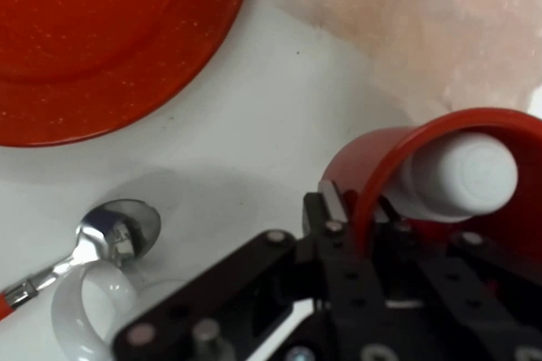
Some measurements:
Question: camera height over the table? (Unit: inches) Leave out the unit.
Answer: 10.9

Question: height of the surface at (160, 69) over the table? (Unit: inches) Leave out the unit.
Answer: 0.8

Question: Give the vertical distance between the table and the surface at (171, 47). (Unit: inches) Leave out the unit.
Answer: 0.7

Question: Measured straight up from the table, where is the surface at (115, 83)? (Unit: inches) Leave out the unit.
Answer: 0.6

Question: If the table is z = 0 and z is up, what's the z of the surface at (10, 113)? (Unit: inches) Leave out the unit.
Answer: 0.7

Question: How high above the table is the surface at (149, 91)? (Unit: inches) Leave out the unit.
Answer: 0.8

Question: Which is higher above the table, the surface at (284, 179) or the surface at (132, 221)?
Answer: surface at (132, 221)

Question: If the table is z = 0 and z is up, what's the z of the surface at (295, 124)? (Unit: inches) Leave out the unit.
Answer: 0.0

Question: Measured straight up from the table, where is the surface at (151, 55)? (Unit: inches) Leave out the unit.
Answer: 0.6

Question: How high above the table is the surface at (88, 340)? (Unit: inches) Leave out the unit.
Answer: 3.3

